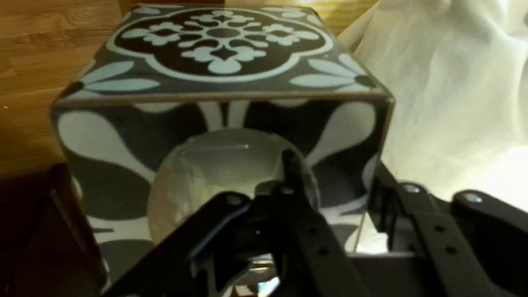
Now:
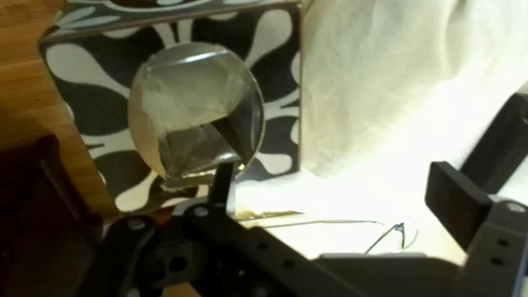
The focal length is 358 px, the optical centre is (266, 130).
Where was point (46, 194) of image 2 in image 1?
[54, 224]
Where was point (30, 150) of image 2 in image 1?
[42, 177]
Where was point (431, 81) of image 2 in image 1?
[500, 146]
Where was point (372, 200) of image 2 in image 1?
hidden
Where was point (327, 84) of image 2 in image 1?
hidden
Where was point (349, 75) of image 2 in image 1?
[400, 134]
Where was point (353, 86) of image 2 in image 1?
[405, 146]
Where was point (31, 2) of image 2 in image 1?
[54, 31]
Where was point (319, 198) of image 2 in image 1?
hidden
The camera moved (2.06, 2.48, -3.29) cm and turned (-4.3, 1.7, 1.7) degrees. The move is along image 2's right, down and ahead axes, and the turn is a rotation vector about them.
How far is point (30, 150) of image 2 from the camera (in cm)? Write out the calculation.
Match in image 1: (42, 177)
Lens distortion: small
With the camera's turn undone = (42, 177) rotated by (4.3, -1.7, -1.7) degrees = (30, 157)
Disparity in y = 157 - 150 = 7 px, too small to triangulate
Depth by eye: about 130.6 cm
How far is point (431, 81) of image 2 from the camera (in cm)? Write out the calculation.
Match in image 1: (500, 146)
Lens distortion: small
With the camera's turn undone = (500, 146) rotated by (4.3, -1.7, -1.7) degrees = (485, 112)
Disparity in x = 485 - 431 = 54 px
Pixels from centre = 485 - 266 = 219 px
Depth = (focal length * move right - pixels from centre * move ahead) / disparity = (358 * 2.06 - 219 * (-3.29)) / 54 = (737.48 - (-720.51)) / 54 = 1457.99 / 54 = 27.0 cm
